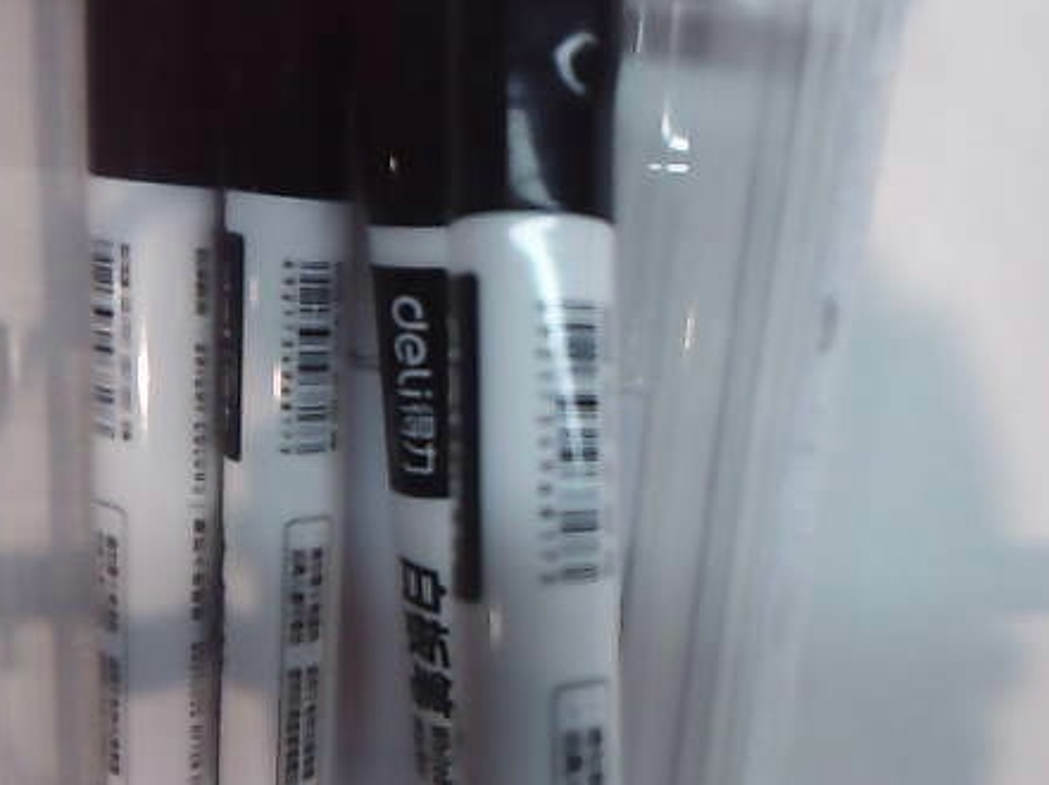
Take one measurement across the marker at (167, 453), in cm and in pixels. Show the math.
Physical span: about 1.4 cm
Opposite edges: (93, 454), (212, 453)
Span in the image = sqrt((212 - 93)^2 + (454 - 453)^2) = 119 px
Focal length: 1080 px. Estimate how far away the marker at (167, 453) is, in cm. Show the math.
Depth = focal length * physical span / span in the image = 1080 * 1.4 / 119 = 12.7 cm
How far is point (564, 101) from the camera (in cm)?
8.8
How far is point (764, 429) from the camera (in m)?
0.152
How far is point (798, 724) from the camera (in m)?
0.165
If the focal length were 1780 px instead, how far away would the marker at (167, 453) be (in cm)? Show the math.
Depth = focal length * physical span / span in the image = 1780 * 1.4 / 119 = 20.9 cm
